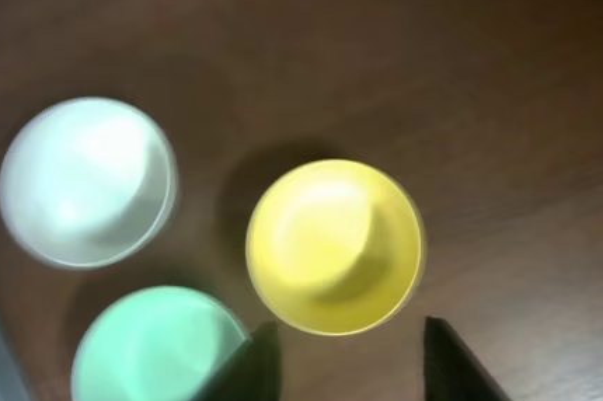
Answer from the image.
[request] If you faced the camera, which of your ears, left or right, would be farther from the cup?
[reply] left
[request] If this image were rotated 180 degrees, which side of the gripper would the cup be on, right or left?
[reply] right
